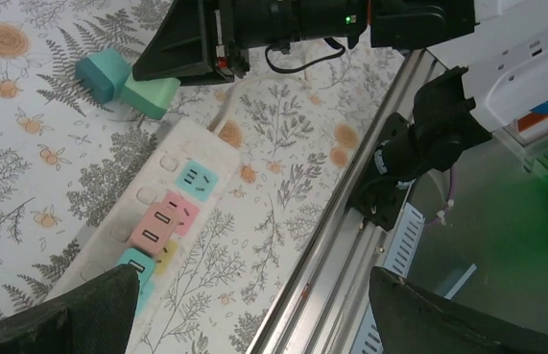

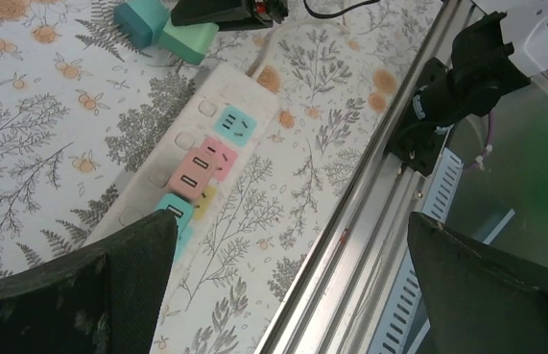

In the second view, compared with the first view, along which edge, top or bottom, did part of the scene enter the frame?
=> bottom
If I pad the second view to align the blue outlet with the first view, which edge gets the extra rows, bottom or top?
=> top
